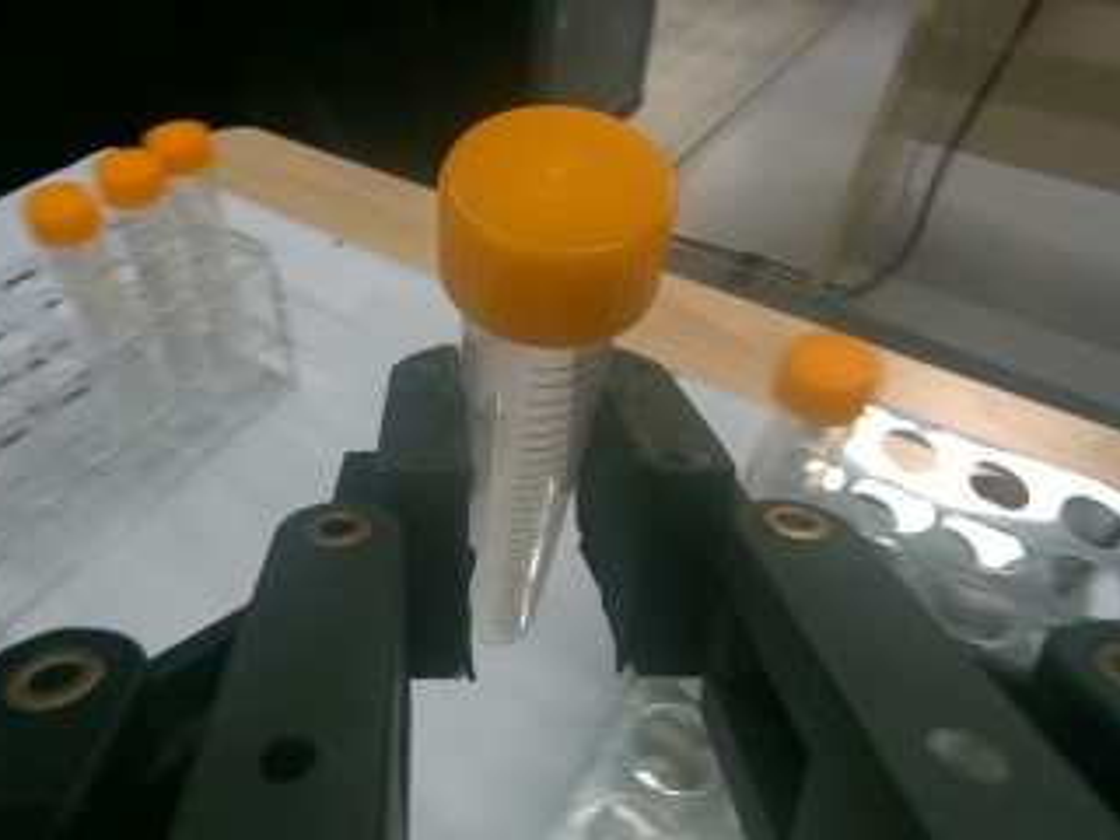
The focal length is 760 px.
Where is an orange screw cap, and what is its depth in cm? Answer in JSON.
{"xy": [64, 218], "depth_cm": 22.3}
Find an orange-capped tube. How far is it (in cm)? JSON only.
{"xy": [554, 180], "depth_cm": 5.7}
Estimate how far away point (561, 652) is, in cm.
25.5
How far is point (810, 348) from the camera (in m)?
0.165
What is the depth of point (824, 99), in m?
2.162
